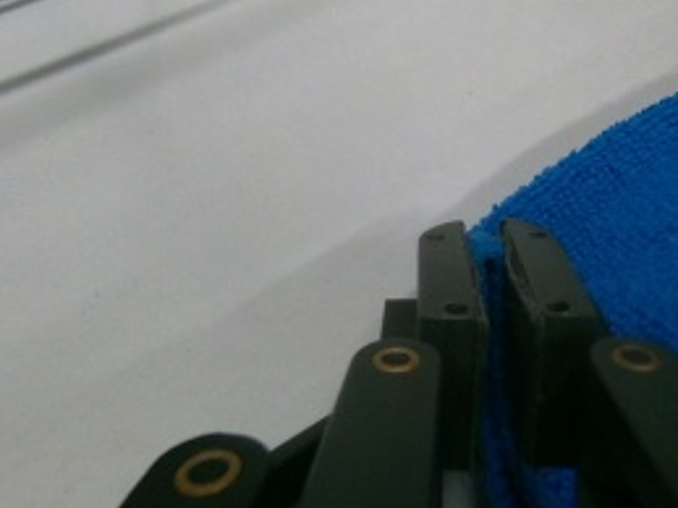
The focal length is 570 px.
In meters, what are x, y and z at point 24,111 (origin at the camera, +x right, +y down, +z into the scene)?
(-0.066, -0.030, 0.130)

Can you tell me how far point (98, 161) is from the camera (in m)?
0.126

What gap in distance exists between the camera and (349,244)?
11.8 cm

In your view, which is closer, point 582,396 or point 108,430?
point 582,396

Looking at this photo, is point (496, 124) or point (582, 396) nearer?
point (582, 396)

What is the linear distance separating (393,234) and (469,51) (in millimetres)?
58

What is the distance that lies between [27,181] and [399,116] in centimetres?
7.8

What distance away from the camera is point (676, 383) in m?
0.056

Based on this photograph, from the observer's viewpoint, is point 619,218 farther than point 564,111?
No

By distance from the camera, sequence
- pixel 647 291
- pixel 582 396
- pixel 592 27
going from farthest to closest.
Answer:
pixel 592 27 > pixel 647 291 > pixel 582 396

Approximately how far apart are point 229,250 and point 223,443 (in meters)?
0.059

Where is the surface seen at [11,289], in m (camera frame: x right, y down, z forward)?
(-0.059, 0.006, 0.114)

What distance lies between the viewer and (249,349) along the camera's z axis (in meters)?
0.109

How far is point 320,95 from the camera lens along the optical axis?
134mm

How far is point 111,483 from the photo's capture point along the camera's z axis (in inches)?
3.94

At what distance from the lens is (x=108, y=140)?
0.128 metres

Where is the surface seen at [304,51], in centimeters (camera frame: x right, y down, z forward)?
(-0.8, -5.0, 14.0)

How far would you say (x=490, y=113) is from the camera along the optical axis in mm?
133

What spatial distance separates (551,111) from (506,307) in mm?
73

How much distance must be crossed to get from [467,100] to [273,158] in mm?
49

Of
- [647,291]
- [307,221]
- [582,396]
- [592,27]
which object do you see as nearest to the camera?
[582,396]

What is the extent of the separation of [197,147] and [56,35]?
0.149 ft

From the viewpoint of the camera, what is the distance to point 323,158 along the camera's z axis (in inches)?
5.00
